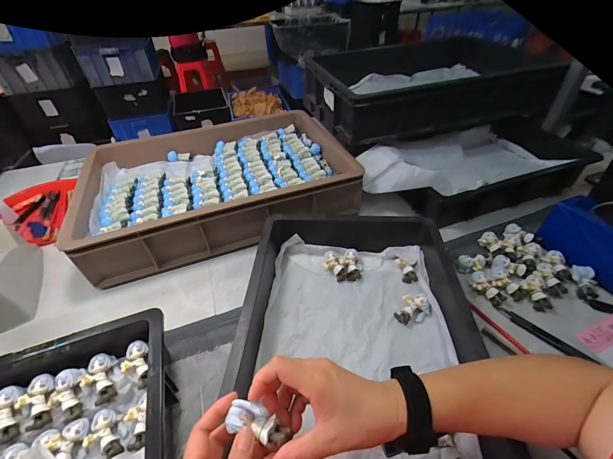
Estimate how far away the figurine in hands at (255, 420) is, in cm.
26.4
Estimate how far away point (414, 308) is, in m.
0.46
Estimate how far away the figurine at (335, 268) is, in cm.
54.0
